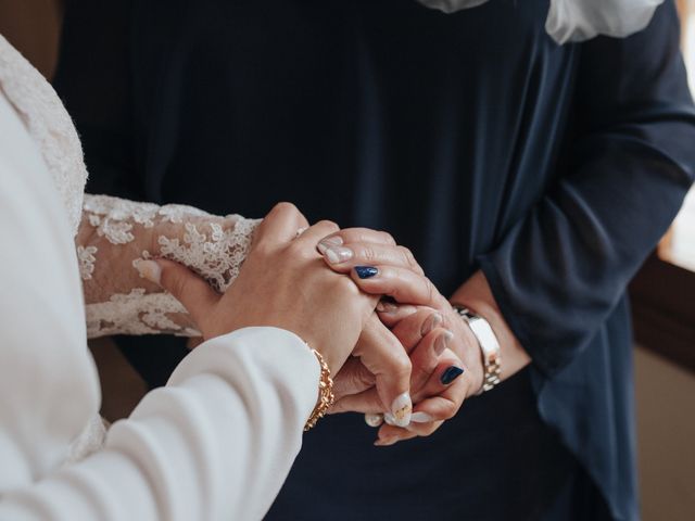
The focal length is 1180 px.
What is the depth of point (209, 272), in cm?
74.3
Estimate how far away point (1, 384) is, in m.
0.482
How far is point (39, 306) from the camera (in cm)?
48.6
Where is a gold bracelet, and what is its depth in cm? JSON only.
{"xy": [321, 393], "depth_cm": 64.4}
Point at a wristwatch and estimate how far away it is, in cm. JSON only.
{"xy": [484, 346], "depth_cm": 81.4}
